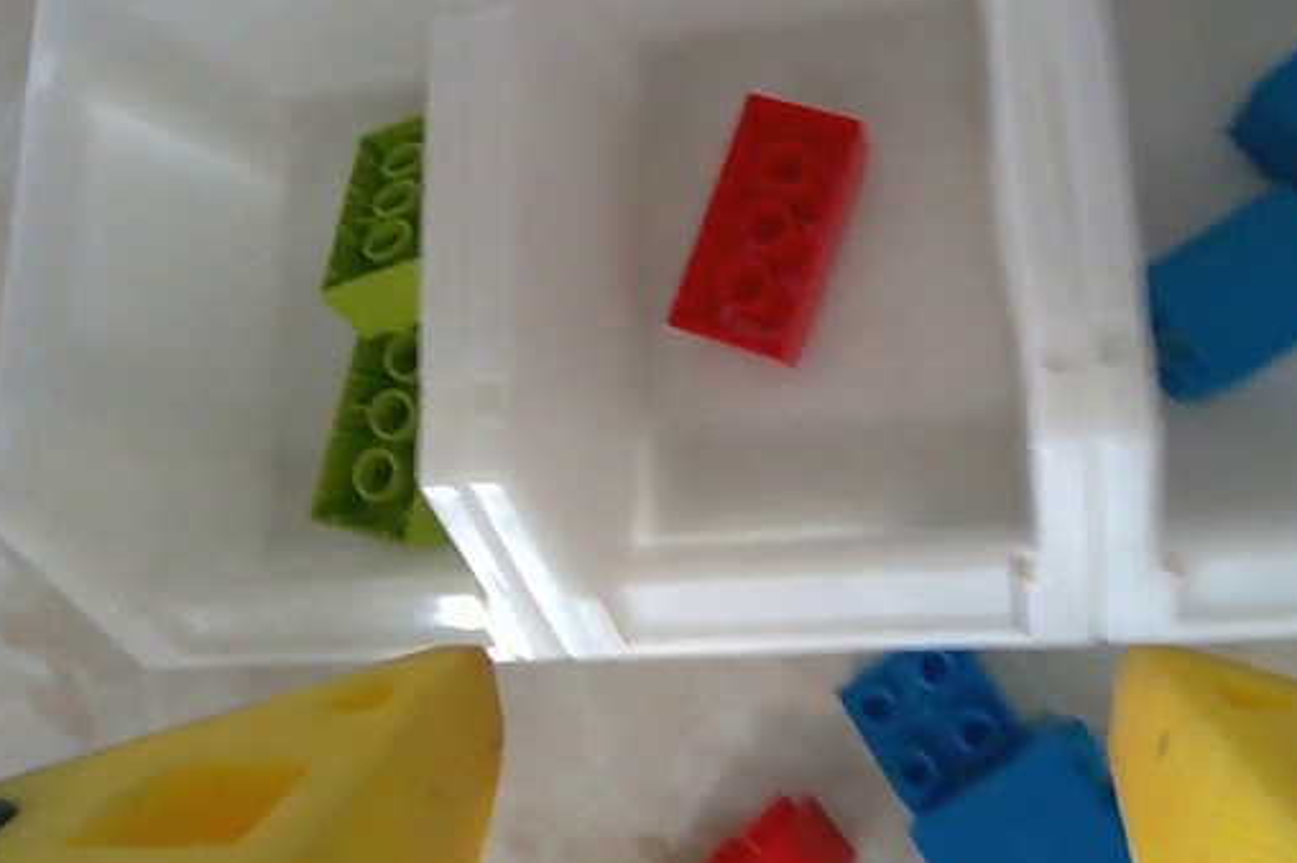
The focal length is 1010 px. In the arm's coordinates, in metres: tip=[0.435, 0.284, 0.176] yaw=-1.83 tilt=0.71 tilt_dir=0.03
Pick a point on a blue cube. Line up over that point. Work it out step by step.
Blue cube: at (930, 713)
Where the gripper would land: (943, 611)
Offset right in the picture ≈ -0.005 m
Offset up in the picture ≈ -0.023 m
Picture right, in the arm's axes = (cos(yaw), sin(yaw)) = (cos(-1.83), sin(-1.83)) = (-0.256, -0.967)
Picture up, in the arm's axes = (-sin(yaw), cos(yaw)) = (0.967, -0.256)
Move = offset right × picture right + offset up × picture up = -0.005 × (-0.256, -0.967) + (-0.023) × (0.967, -0.256) = (-0.021, 0.011) m
Target = tip + move = (0.435, 0.284) + (-0.021, 0.011) = (0.414, 0.295) m
Length of the move = √((-0.021)² + 0.011²) = 0.024 m
Lined up to begin with (within 0.02 m)? 0.024 ≥ 0.02, so no
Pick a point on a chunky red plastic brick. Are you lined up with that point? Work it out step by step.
Chunky red plastic brick: at (782, 197)
Where the gripper would land: (943, 611)
Offset right in the picture ≈ -0.038 m
Offset up in the picture ≈ 0.101 m
Picture right, in the arm's axes = (cos(yaw), sin(yaw)) = (cos(-1.83), sin(-1.83)) = (-0.256, -0.967)
Picture up, in the arm's axes = (-sin(yaw), cos(yaw)) = (0.967, -0.256)
Move = offset right × picture right + offset up × picture up = -0.038 × (-0.256, -0.967) + 0.101 × (0.967, -0.256) = (0.107, 0.011) m
Target = tip + move = (0.435, 0.284) + (0.107, 0.011) = (0.542, 0.295) m
Length of the move = √(0.107² + 0.011²) = 0.108 m
Lined up (within 0.02 m)? 0.108 ≥ 0.02, so no
